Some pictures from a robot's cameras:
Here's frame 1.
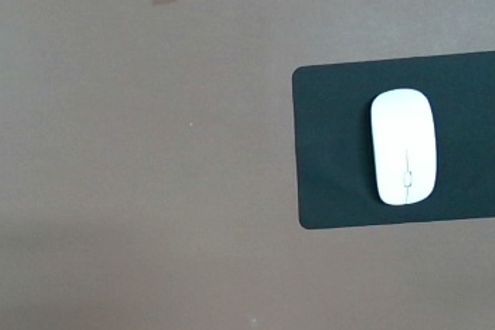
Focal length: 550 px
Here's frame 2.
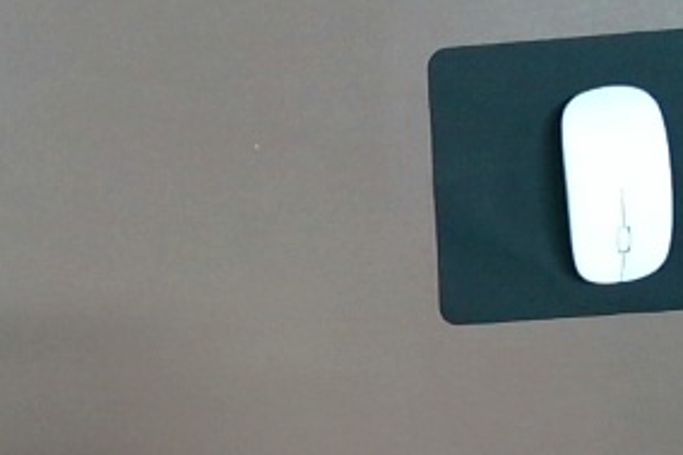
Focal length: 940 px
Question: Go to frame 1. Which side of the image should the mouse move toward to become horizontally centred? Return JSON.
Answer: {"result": "left"}

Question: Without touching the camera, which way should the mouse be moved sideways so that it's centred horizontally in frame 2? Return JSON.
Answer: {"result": "left"}

